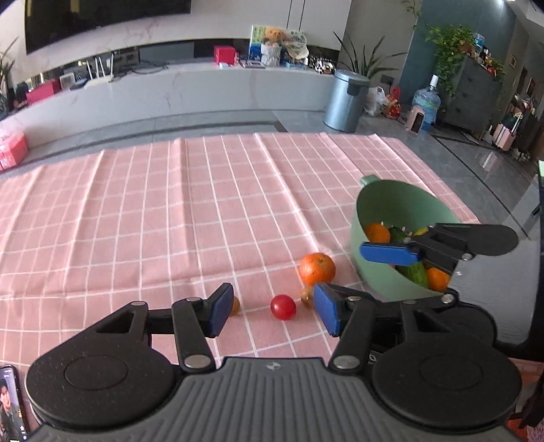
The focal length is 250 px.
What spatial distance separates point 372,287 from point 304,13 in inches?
76.91

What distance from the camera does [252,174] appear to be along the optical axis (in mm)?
435

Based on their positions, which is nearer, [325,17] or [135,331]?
[135,331]

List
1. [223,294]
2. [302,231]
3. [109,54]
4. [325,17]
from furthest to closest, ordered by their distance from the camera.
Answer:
[325,17] > [109,54] > [302,231] > [223,294]

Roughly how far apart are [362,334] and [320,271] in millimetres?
209

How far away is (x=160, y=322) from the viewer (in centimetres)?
8.9

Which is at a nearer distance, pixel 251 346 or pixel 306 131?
pixel 251 346

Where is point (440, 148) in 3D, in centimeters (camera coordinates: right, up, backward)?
(146.2, 69.6, -178.8)

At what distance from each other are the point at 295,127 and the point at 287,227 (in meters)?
1.325

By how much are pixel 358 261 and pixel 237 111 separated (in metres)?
1.576

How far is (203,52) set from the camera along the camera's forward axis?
4.727ft

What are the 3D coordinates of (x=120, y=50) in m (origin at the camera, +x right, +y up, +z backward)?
(-1.038, 1.201, -1.159)

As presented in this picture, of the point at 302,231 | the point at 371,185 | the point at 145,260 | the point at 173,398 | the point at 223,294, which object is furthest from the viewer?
the point at 302,231

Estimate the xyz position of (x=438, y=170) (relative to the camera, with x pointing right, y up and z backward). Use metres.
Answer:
(1.160, 0.401, -1.473)

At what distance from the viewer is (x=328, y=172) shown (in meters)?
0.475

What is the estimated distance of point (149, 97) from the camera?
4.275 ft

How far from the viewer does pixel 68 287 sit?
0.785ft

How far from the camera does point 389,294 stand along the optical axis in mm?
266

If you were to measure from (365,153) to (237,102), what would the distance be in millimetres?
1277

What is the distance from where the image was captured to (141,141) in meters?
1.229

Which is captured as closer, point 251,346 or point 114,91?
point 251,346

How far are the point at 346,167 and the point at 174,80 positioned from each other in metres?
1.346

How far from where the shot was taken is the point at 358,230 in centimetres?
27.3
